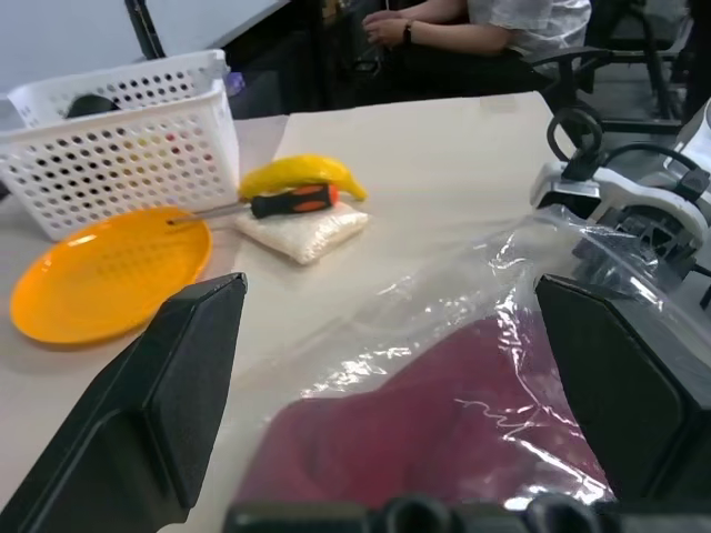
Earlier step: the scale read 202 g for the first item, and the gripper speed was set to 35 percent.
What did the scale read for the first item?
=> 202 g
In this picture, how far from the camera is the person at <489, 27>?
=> 106.1 cm
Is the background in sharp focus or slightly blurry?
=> Slightly blurry
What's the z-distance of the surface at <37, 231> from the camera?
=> 49.2 cm
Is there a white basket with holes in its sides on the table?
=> Yes, there is
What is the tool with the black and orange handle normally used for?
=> It looks like a screwdriver, which is used for turning screws.
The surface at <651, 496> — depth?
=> 6.4 cm
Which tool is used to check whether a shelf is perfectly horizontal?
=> A spirit level
